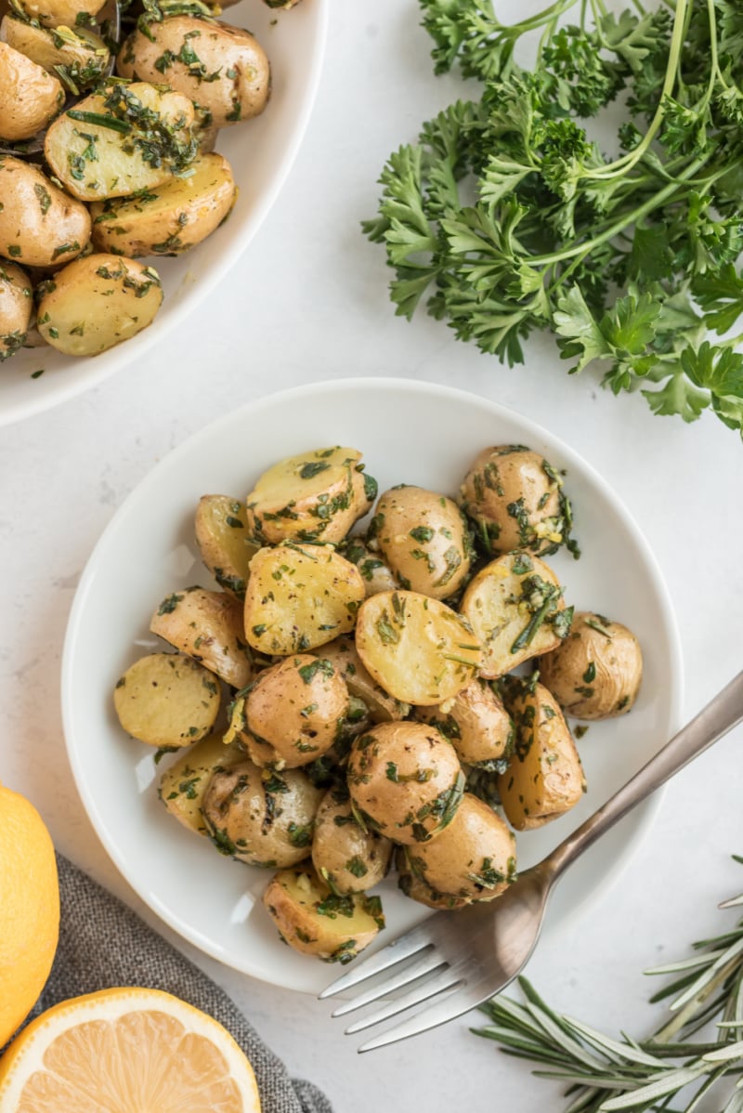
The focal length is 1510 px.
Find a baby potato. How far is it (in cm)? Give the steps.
Location: (539, 759)
Edge pixels: (535, 674), (541, 825)
Size in pixels = √((541 − 535)² + (825 − 674)²) = 151 px
Real size ≈ 4.8 cm
Depth = focal length × real size / size in pixels = 1510 × 4.8 / 151 = 48.0 cm
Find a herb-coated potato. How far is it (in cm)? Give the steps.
Location: (202, 65)
Edge pixels: (127, 39), (269, 89)
Size in pixels = √((269 − 127)² + (89 − 39)²) = 151 px
Real size ≈ 4.4 cm
Depth = focal length × real size / size in pixels = 1510 × 4.4 / 151 = 44.0 cm
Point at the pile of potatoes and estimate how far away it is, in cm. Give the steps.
Location: (377, 686)
Edge pixels: (235, 855), (555, 472)
Size in pixels = √((555 − 235)² + (855 − 472)²) = 499 px
Real size ≈ 15.7 cm
Depth = focal length × real size / size in pixels = 1510 × 15.7 / 499 = 47.5 cm
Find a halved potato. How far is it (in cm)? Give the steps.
Location: (167, 212)
Edge pixels: (95, 243), (234, 183)
Size in pixels = √((234 − 95)² + (243 − 183)²) = 151 px
Real size ≈ 4.4 cm
Depth = focal length × real size / size in pixels = 1510 × 4.4 / 151 = 44.0 cm
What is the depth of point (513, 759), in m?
0.48
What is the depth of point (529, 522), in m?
0.49
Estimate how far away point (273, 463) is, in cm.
50.4
